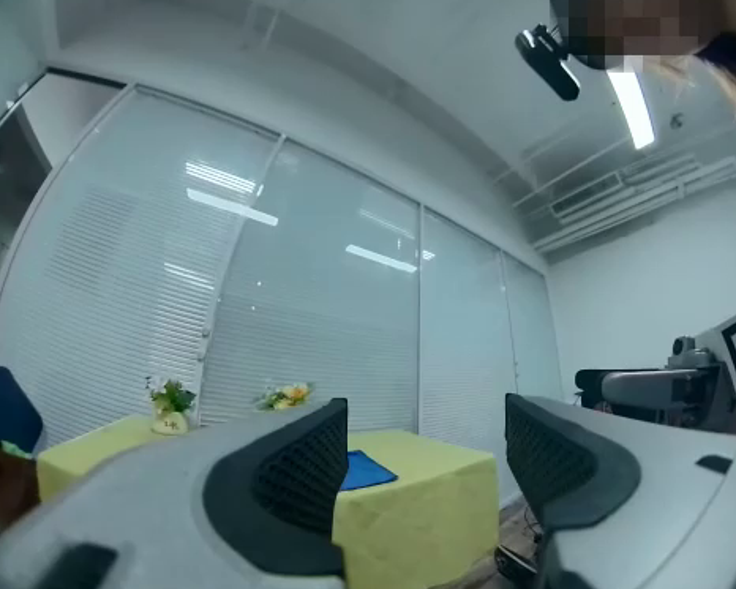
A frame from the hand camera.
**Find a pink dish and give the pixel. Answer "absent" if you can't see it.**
absent

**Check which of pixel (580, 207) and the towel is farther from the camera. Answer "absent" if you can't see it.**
Pixel (580, 207)

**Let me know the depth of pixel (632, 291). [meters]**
1.63 m

